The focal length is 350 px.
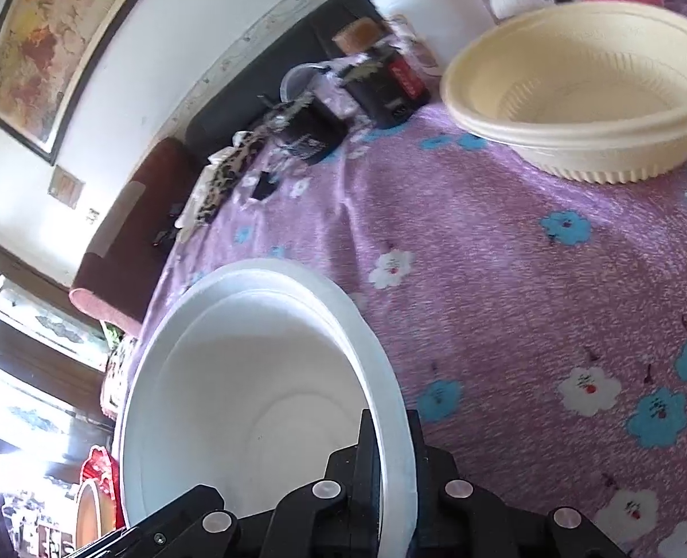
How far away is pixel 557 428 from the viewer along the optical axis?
0.094 metres

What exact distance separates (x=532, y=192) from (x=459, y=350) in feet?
0.280

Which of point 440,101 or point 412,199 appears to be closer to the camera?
point 412,199

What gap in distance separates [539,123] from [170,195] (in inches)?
65.97

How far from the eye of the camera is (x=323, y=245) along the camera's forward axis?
235 millimetres

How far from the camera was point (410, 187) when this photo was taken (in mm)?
210

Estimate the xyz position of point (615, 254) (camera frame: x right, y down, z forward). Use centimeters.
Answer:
(10.5, -1.4, 10.9)

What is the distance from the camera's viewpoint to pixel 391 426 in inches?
2.80

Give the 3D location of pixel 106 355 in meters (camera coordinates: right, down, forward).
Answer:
(-2.286, 0.623, 2.749)

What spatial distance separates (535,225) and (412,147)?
4.83 inches

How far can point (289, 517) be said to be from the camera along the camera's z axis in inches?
2.43

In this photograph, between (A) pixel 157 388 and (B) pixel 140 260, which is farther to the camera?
(B) pixel 140 260

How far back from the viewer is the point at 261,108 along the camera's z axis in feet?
4.449

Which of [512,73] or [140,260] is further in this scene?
[140,260]

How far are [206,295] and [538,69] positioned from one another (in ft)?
0.711

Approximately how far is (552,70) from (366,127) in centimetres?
18.6

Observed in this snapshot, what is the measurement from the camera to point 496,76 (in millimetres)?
163

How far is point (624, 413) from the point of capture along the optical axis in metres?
0.080

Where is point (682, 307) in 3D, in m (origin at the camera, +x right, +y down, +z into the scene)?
(0.118, 0.005, 0.080)

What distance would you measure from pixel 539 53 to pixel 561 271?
0.461ft

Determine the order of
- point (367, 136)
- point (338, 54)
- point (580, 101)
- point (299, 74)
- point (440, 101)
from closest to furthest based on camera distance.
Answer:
point (580, 101) < point (440, 101) < point (367, 136) < point (299, 74) < point (338, 54)

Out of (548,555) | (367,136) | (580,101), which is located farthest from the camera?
(367,136)

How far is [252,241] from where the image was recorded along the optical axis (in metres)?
0.340
